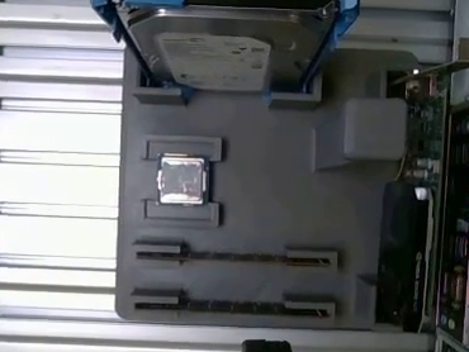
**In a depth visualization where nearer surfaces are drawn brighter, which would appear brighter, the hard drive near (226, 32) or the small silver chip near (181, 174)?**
the hard drive

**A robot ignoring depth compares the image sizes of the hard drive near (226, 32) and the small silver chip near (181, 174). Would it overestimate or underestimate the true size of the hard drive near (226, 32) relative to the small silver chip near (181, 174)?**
overestimate

